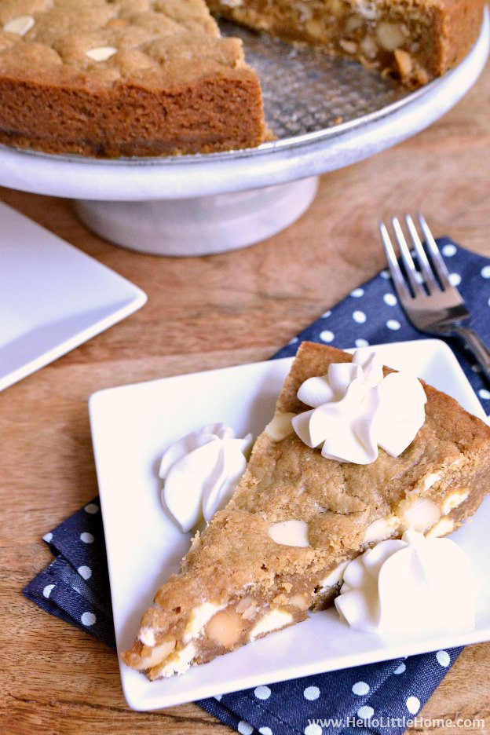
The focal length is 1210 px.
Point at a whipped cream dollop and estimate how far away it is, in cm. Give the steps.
Pixel: (409, 587)
Edges: (340, 592), (473, 583)
Size in pixels = sqrt((473 - 340)^2 + (592 - 583)^2) = 133 px
Actual size: about 4.4 cm
Depth = focal length * actual size / size in pixels = 1210 * 4.4 / 133 = 40.0 cm
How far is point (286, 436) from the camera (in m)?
0.441
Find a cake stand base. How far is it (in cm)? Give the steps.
Pixel: (199, 218)
Edges: (84, 223), (308, 206)
Size in pixels = sqrt((308 - 84)^2 + (223 - 206)^2) = 225 px
Actual size: about 10.5 cm
Depth = focal length * actual size / size in pixels = 1210 * 10.5 / 225 = 56.5 cm
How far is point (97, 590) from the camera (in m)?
0.430
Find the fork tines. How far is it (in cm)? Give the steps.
Pixel: (424, 262)
Edges: (394, 217), (431, 293)
Size in pixels = sqrt((431 - 394)^2 + (293 - 217)^2) = 85 px
Actual size: about 3.8 cm
Depth = focal length * actual size / size in pixels = 1210 * 3.8 / 85 = 54.1 cm
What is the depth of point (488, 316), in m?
0.526
